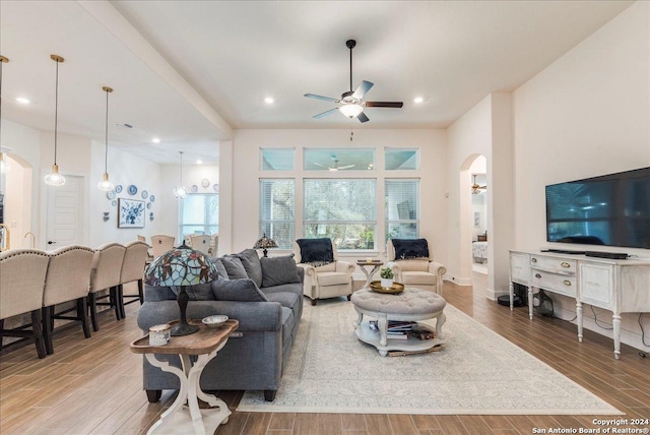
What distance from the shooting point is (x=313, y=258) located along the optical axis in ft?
16.3

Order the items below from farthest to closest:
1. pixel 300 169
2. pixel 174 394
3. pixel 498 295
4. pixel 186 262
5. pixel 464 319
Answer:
pixel 300 169 > pixel 498 295 > pixel 464 319 > pixel 174 394 > pixel 186 262

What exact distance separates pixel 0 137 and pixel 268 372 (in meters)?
6.40

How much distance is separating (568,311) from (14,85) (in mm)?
7784

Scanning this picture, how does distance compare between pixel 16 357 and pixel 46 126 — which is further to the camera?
pixel 46 126

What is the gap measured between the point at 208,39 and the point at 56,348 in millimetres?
3671

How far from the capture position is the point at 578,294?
3.05 m

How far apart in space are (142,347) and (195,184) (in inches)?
330

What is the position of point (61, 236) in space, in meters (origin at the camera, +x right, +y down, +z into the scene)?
(-5.45, 0.39, 6.08)

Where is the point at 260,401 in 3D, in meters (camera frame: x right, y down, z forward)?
(-0.45, 1.30, 2.07)

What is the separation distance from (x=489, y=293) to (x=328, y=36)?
4.58m

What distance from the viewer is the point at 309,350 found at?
2.89 meters

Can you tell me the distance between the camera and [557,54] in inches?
147

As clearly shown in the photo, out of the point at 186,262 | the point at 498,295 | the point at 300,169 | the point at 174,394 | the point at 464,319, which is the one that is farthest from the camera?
the point at 300,169

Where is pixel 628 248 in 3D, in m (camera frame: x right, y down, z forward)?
(3.03, 0.31, 2.94)

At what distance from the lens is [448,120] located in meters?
6.02

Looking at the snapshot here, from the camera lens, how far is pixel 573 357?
2.72 meters

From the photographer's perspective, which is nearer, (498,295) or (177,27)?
(177,27)

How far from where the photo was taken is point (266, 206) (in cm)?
654

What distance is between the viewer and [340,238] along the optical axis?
6.54m

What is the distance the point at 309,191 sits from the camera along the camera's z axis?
6.56m

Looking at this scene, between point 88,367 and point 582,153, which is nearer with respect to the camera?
point 88,367

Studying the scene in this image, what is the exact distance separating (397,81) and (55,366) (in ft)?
16.9
